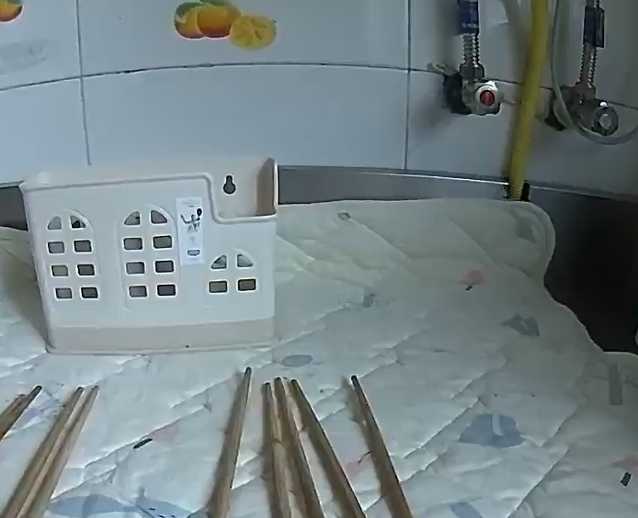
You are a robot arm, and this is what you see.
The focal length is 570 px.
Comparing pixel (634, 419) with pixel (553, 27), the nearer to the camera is pixel (634, 419).
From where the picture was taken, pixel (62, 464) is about 11.7 in away.
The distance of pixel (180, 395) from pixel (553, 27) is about 20.2 in.
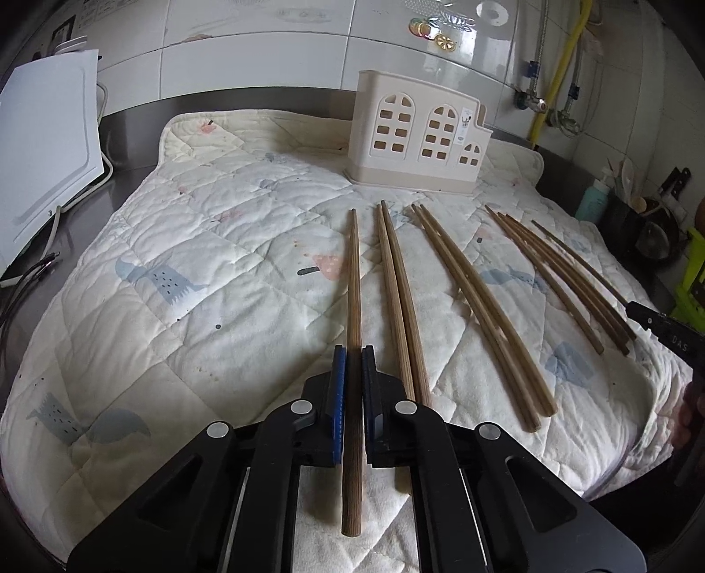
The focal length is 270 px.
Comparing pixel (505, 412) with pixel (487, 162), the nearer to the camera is pixel (505, 412).
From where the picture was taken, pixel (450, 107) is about 10.4 in away.
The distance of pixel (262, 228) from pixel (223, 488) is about 7.7 in.
